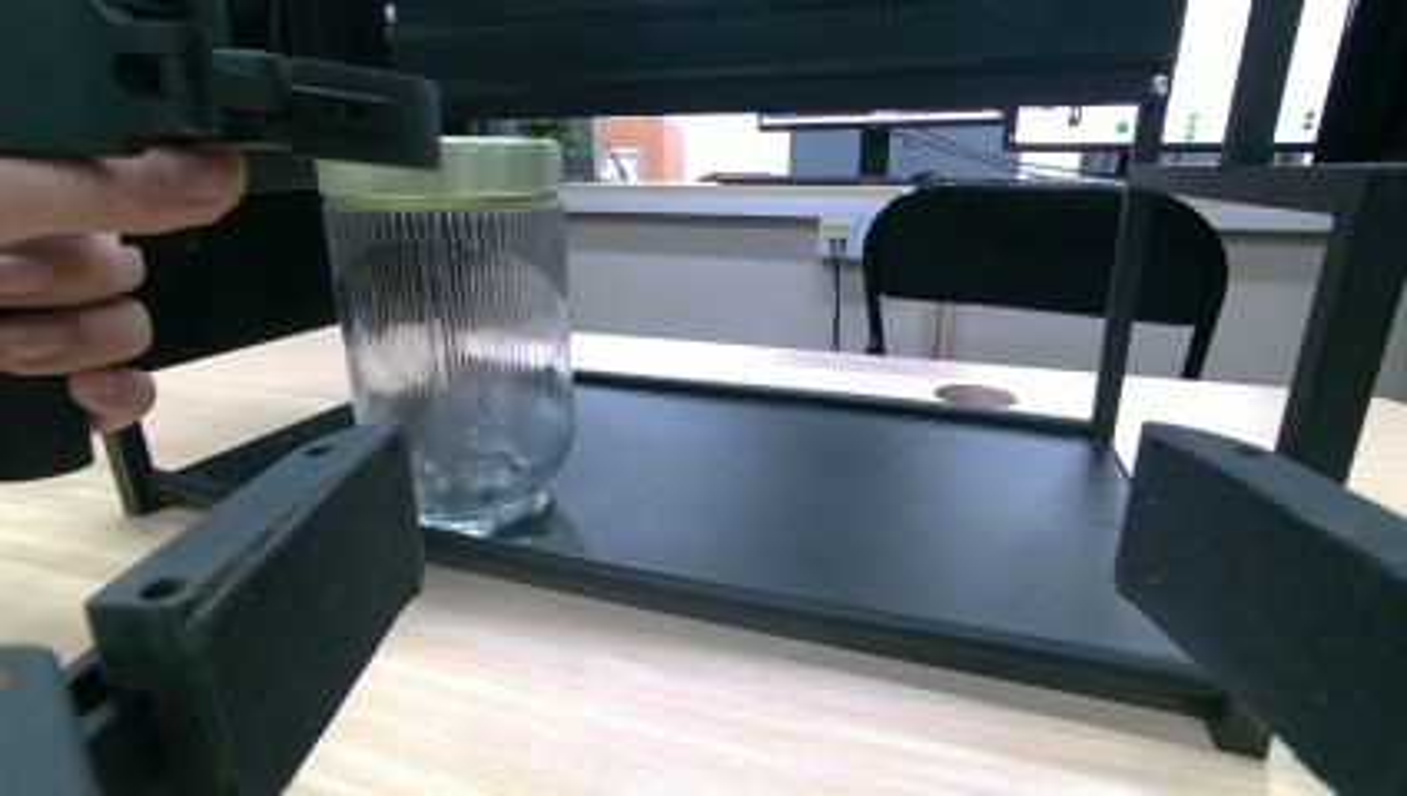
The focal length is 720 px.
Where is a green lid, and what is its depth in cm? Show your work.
Location: (489, 167)
Opposite edges: (316, 167), (562, 167)
Apparent size = 562 - 316 = 246 px
Physical size: about 7.6 cm
Distance from the camera = focal length * physical size / apparent size = 720 * 7.6 / 246 = 22.2 cm
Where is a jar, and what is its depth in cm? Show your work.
Location: (446, 240)
Opposite edges: (347, 345), (569, 330)
Apparent size = sqrt((569 - 347)^2 + (345 - 330)^2) = 223 px
Physical size: about 7.3 cm
Distance from the camera = focal length * physical size / apparent size = 720 * 7.3 / 223 = 23.6 cm
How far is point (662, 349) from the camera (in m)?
0.56
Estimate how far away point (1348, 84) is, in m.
1.40
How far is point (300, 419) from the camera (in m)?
0.42
